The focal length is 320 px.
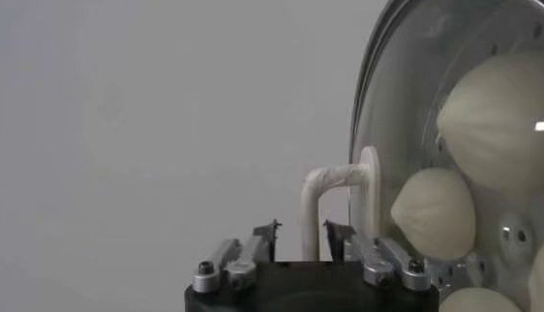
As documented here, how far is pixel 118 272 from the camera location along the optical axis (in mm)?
560

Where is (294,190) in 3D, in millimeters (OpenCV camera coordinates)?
(41, 62, 568)

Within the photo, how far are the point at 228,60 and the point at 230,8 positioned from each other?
8.2 centimetres

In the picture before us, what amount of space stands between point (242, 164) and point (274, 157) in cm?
5.8

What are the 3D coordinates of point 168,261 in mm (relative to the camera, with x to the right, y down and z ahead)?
(-180, 185, 564)

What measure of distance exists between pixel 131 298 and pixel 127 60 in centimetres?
40.5

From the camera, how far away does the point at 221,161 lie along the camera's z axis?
568 millimetres

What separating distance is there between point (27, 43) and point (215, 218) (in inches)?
15.80

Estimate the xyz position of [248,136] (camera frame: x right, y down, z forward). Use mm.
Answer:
(-41, -34, 564)

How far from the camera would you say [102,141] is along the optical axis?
53.3 centimetres

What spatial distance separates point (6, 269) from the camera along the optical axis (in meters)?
0.551

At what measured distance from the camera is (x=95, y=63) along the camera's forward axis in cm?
51.0

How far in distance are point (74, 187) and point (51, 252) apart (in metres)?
0.118

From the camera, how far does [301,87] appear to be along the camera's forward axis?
551mm

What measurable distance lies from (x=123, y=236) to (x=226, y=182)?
0.198 meters

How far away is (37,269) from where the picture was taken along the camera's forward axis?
0.550 meters

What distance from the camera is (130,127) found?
53.3 cm

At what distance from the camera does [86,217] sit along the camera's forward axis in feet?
1.782
